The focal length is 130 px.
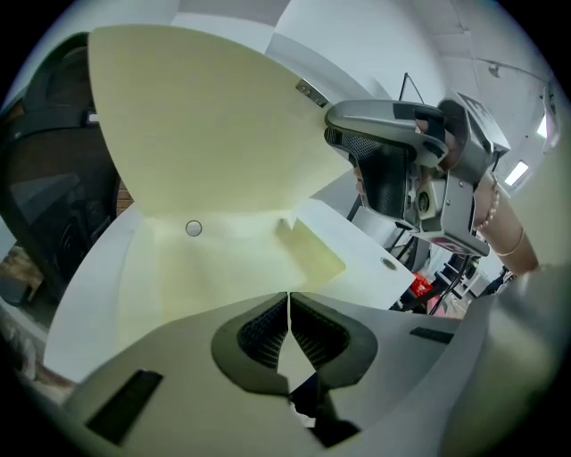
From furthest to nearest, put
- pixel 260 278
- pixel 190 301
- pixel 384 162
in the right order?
pixel 260 278, pixel 190 301, pixel 384 162

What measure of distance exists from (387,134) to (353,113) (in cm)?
3.1

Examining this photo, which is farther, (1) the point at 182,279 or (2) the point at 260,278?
(2) the point at 260,278

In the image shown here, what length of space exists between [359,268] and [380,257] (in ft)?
0.449

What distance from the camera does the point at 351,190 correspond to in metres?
1.039

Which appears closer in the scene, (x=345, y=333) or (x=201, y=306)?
(x=345, y=333)

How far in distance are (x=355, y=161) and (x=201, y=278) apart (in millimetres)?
247

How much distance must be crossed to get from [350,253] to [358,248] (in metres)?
0.055

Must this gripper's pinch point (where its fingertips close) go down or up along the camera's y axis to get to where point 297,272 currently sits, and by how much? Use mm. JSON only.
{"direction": "down", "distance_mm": 29}

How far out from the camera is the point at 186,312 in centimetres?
12.4

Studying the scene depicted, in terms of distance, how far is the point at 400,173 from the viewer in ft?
0.332

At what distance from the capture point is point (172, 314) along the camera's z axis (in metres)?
0.117

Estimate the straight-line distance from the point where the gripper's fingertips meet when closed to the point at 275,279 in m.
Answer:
0.109

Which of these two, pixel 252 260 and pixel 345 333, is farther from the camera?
pixel 252 260

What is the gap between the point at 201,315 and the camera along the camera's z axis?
0.064m

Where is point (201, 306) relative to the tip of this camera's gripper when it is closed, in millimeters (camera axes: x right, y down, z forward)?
(-114, 45, 27)

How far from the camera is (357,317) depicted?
0.061 metres

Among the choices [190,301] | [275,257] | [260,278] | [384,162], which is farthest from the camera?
[275,257]

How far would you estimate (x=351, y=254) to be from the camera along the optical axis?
0.343 metres

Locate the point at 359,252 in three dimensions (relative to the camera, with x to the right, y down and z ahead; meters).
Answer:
(0.216, 0.073, 0.367)

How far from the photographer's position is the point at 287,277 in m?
0.222

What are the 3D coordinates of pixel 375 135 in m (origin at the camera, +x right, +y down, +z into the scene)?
(0.071, -0.074, 0.083)

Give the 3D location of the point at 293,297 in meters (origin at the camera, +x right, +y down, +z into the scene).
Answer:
(0.005, 0.053, 0.095)

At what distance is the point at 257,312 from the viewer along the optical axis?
0.239ft

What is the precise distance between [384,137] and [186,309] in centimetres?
26.6

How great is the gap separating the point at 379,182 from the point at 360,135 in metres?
0.052

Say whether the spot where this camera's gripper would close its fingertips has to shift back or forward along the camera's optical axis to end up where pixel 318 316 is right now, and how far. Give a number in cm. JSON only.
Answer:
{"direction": "back", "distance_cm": 4.0}
